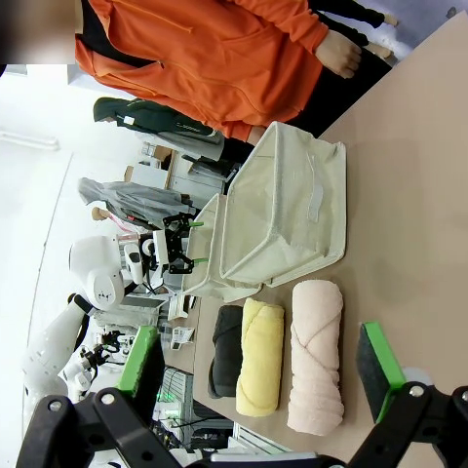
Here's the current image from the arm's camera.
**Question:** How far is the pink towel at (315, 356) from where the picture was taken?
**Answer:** 458 mm

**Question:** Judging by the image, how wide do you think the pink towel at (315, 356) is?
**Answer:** 69 mm

